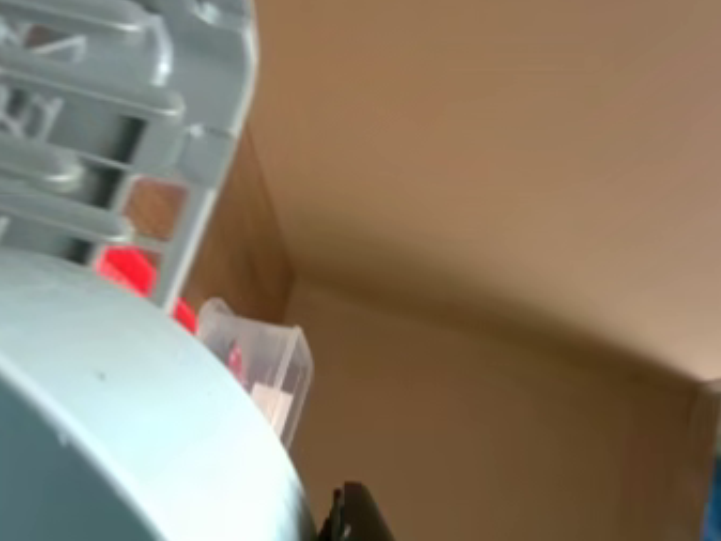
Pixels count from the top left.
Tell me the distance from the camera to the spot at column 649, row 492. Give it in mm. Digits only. 1145
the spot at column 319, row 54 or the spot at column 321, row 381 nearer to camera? spot at column 319, row 54
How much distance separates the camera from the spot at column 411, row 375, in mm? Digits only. 1202
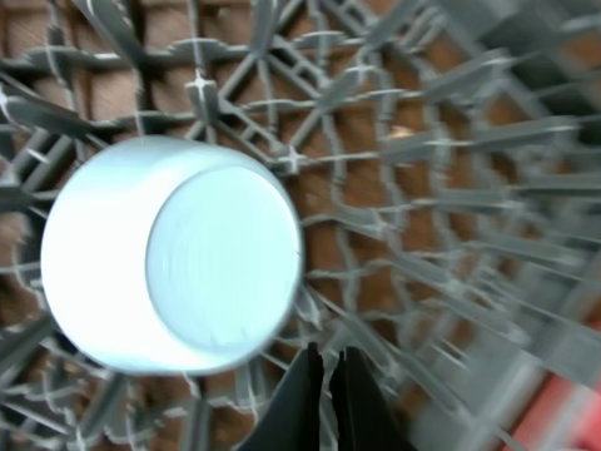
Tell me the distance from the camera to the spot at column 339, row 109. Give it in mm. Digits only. 278
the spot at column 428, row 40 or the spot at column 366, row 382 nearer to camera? spot at column 366, row 382
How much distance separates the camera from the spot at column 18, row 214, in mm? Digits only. 251
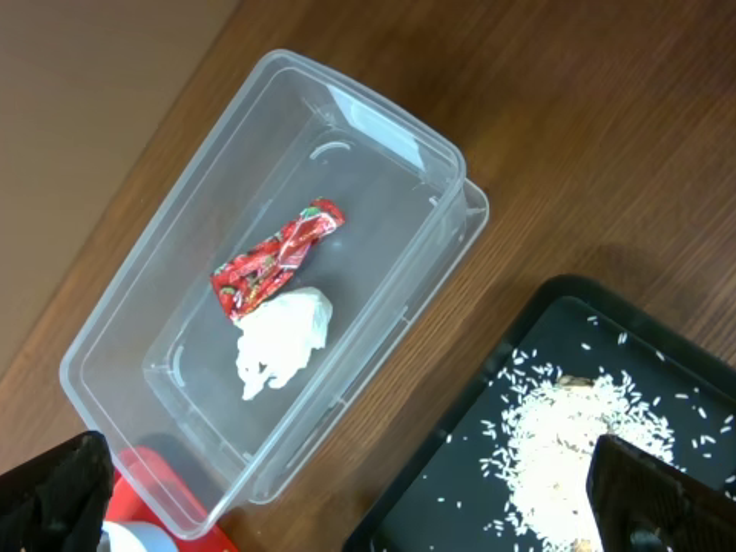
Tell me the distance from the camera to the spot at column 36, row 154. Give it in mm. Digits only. 440
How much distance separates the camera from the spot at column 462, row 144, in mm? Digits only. 410
